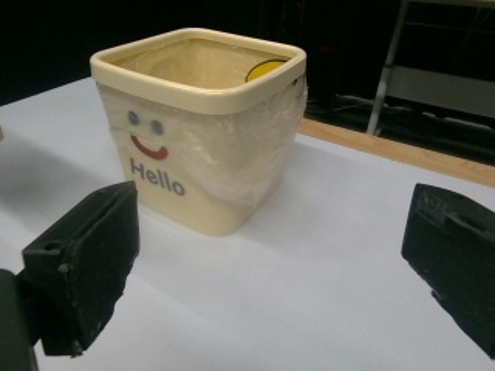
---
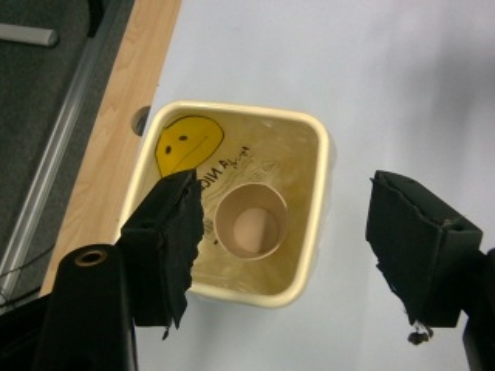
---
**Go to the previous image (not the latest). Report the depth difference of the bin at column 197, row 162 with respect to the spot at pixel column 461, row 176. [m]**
-0.186m

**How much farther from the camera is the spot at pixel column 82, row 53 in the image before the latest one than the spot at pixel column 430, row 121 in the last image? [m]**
0.577m

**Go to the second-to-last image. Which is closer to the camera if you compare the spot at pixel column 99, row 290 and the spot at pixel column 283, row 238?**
the spot at pixel column 99, row 290

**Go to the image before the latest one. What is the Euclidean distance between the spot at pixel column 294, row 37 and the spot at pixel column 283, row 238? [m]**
2.017m

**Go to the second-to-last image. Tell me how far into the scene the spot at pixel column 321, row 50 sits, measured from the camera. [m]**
2.054m

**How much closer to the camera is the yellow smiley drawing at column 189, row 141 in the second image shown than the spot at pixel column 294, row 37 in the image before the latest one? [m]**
1.741m

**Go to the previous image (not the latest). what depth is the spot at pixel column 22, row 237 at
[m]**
0.315m

